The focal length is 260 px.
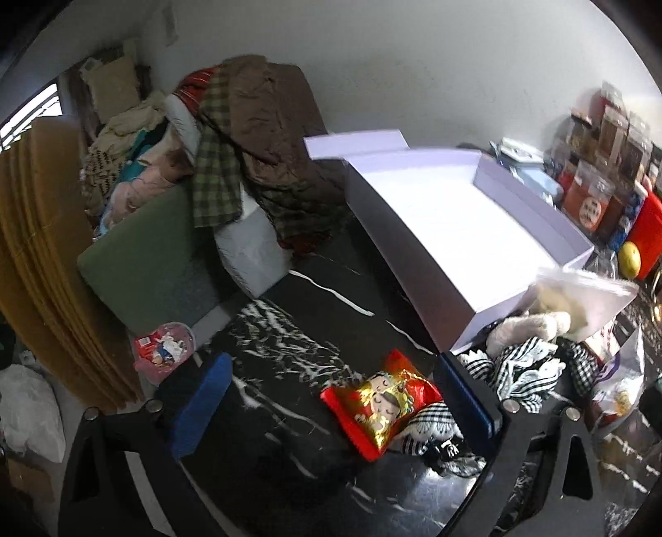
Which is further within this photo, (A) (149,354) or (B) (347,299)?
(A) (149,354)

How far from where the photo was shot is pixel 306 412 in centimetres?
15.1

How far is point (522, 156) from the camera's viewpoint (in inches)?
13.13

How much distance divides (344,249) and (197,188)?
1.520 ft

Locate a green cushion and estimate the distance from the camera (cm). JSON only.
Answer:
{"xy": [153, 256], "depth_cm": 71.0}

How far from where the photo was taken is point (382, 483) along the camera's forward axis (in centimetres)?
11.6

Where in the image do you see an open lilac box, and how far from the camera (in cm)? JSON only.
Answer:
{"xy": [464, 215], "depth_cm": 28.0}

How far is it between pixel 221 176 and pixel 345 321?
54.1 centimetres

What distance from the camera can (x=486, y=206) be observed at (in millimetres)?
296

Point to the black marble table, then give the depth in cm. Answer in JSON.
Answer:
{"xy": [298, 343], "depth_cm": 18.7}

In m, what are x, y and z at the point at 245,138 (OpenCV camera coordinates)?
(-0.210, -0.352, 0.540)

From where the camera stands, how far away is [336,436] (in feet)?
0.46

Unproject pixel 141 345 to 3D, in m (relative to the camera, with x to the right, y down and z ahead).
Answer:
(-0.626, 0.218, 0.651)

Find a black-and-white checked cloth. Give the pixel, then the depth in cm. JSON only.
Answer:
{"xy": [521, 372], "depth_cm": 10.3}

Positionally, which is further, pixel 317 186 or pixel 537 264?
pixel 317 186

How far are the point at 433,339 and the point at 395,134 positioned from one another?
48.3 cm

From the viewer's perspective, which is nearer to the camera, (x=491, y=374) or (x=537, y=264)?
(x=491, y=374)

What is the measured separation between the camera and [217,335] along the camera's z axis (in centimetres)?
19.3

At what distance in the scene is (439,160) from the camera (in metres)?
0.29

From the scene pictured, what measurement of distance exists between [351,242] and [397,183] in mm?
116

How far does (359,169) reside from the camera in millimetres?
276
